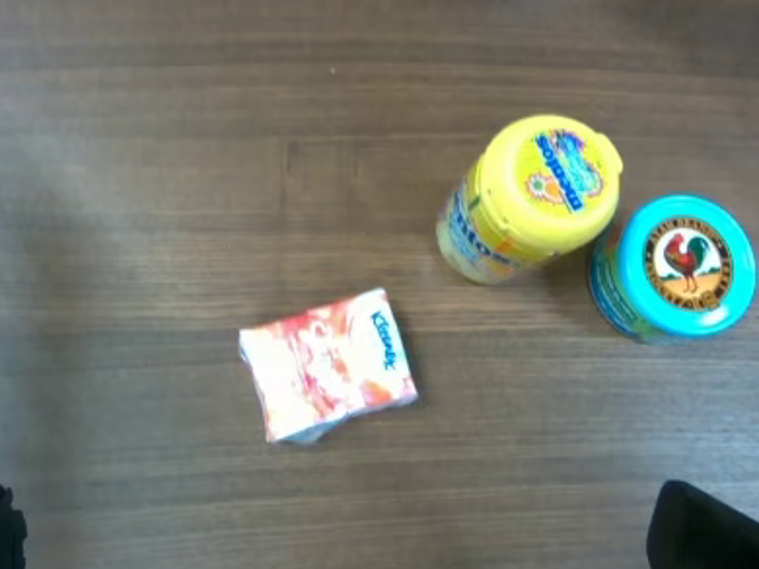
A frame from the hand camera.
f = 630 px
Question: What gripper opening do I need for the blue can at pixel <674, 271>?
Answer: 79 millimeters

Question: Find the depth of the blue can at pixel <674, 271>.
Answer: 312 millimeters

